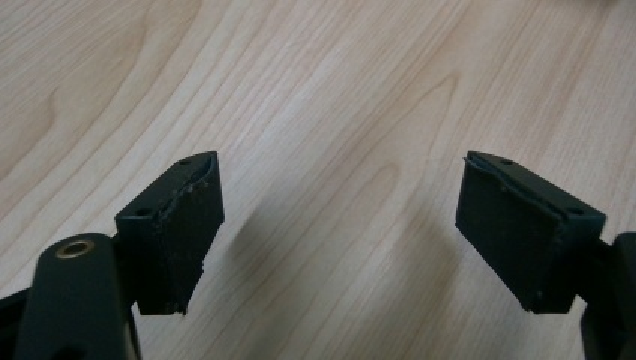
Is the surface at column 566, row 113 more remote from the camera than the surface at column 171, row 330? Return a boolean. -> True
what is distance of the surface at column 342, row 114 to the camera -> Roughly 13.1 cm
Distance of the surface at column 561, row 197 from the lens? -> Roughly 7.0 cm
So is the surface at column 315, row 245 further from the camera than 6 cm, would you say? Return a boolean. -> True
